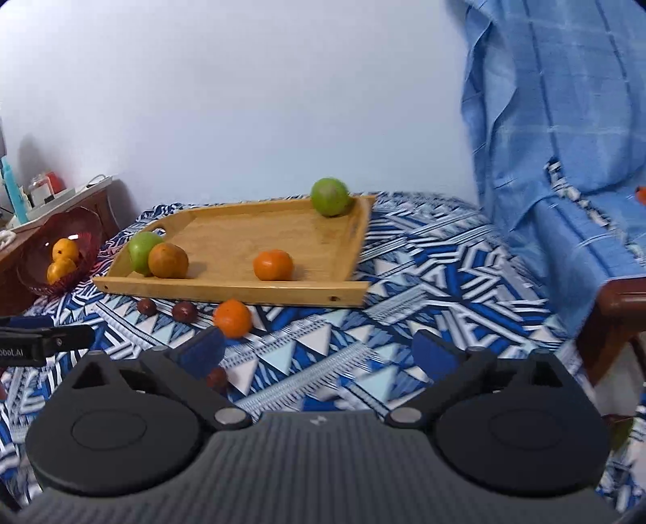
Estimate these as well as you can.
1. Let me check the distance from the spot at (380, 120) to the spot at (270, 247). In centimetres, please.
37.7 centimetres.
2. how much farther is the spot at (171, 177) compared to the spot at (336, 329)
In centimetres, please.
45.1 centimetres.
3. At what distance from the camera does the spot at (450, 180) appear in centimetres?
60.9 centimetres.
